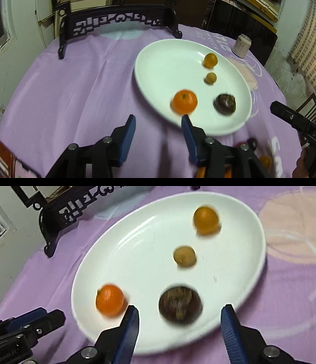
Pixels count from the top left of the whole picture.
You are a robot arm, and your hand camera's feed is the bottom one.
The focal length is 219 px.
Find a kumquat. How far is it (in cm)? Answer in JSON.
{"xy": [206, 219], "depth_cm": 28.2}
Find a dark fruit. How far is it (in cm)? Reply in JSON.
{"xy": [180, 305], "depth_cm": 19.9}
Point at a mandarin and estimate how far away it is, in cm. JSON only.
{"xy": [110, 300], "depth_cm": 23.3}
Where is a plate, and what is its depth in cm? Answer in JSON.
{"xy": [223, 284], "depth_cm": 22.9}
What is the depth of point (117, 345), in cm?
8.4
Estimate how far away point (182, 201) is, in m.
0.341
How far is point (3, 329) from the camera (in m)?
0.177
